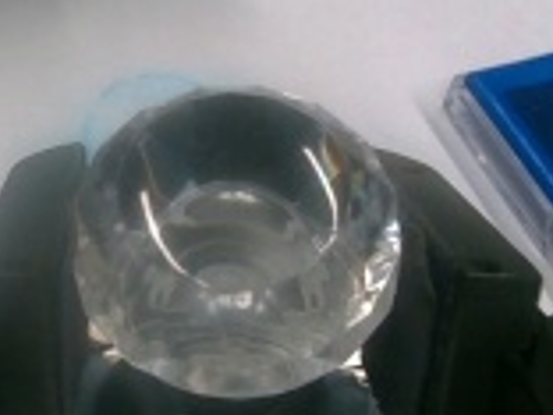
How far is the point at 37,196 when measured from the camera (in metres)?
0.087

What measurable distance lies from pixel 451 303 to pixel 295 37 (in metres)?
0.193

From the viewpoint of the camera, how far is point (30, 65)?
9.44 inches

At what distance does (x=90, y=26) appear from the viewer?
0.252 m

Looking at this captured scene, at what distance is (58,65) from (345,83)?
9.2 cm

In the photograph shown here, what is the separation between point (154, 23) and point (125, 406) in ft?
0.626

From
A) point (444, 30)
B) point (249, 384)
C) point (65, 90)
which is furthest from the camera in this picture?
point (444, 30)

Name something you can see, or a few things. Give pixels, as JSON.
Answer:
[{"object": "clear faceted knob", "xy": [239, 242]}]

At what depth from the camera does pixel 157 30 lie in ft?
0.836

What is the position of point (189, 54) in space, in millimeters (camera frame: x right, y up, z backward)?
(-29, 50, -250)

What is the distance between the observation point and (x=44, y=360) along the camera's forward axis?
0.242 feet

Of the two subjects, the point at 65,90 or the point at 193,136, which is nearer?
the point at 193,136

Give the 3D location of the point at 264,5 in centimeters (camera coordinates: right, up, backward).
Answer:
(-0.5, 7.0, -26.7)

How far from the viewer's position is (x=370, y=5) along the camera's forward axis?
273mm

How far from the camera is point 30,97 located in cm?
23.2

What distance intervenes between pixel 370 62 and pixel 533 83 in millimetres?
49

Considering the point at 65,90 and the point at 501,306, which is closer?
the point at 501,306

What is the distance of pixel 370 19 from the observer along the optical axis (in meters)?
0.269
